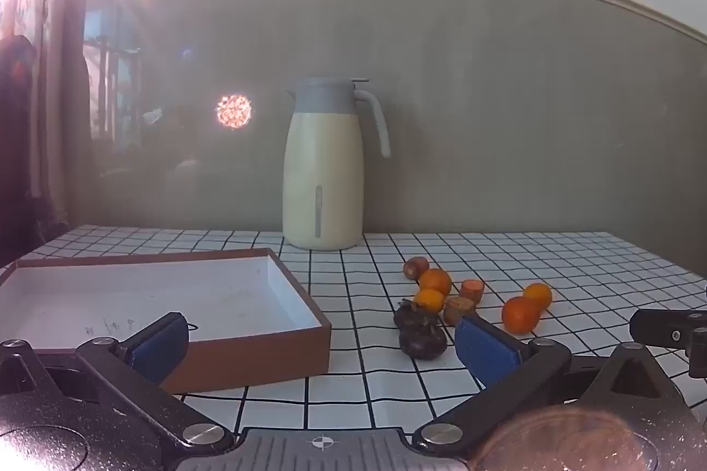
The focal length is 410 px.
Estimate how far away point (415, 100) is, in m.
0.73
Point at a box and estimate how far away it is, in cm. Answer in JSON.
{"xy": [273, 337], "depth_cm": 29.8}
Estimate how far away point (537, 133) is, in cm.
74.7
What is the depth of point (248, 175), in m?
0.76
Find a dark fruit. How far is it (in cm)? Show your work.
Position in the image: (427, 342)
Endpoints: (402, 351), (444, 333)
Size in the image = sqrt((444 - 402)^2 + (351 - 333)^2) = 46 px
Real size: about 4.0 cm
Distance from the camera = focal length * real size / size in the image = 410 * 4.0 / 46 = 35.7 cm
